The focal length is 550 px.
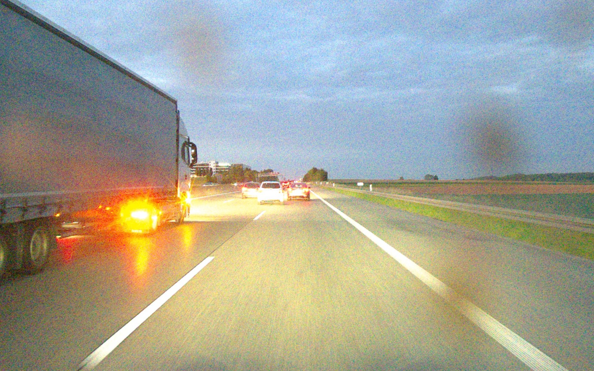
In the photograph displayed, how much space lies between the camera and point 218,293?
7.53 meters

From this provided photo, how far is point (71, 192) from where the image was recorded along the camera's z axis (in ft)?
33.0

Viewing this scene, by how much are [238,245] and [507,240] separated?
7092 mm

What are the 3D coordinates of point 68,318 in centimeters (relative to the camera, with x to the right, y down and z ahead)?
(-251, 140, 616)

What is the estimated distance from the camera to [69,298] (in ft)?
23.5

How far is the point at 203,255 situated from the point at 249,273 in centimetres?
246

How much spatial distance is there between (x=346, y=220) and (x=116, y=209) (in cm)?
1032

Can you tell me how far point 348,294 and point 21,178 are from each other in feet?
16.8

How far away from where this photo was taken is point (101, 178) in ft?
38.0

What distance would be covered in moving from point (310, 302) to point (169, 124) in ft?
38.8

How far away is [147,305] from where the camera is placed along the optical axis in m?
6.76

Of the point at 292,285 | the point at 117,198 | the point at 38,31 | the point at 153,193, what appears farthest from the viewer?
the point at 153,193

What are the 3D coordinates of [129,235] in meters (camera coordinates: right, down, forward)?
(-4.21, 1.19, 13.97)

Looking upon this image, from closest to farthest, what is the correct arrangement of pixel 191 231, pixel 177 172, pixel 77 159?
pixel 77 159 < pixel 191 231 < pixel 177 172

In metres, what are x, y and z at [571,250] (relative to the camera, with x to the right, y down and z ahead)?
(6.13, 1.39, 12.12)

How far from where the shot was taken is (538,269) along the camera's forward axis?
967 cm

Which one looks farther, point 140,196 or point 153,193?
point 153,193

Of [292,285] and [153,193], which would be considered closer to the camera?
[292,285]

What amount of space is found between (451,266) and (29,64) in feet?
25.3

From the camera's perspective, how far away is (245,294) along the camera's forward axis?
751 cm

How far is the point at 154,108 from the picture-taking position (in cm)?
1561

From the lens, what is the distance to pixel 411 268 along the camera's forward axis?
9.77m

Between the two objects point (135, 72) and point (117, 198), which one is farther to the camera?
point (135, 72)
